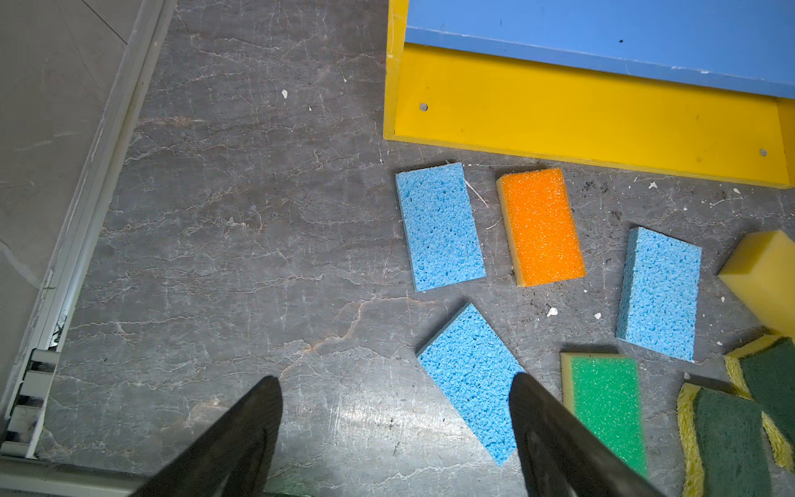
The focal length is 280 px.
Input: Interpolating halfway from the scourer at (x=534, y=199) toward the light blue sponge at (x=655, y=323), is the new point to the left or right of where you started?
Output: Right.
Input: Measuring sideways from the light blue sponge at (x=655, y=323), which edge of the frame, right or left, could a ruler reach only in the longest distance?
Output: Left.
